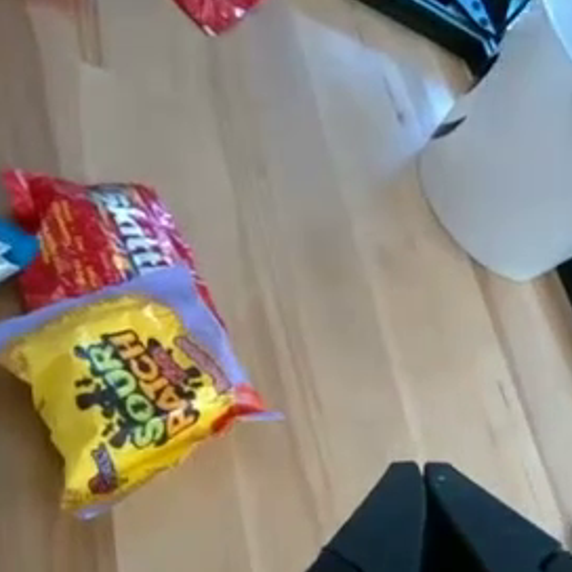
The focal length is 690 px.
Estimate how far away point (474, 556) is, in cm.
7.4
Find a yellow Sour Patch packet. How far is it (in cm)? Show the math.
Location: (120, 354)
Opposite edges: (78, 300), (169, 466)
Apparent size = √((169 - 78)² + (466 - 300)²) = 189 px
Real size ≈ 5.8 cm
Depth = focal length × real size / apparent size = 690 × 5.8 / 189 = 21.2 cm
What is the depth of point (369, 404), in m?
0.29
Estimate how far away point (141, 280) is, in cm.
23.3
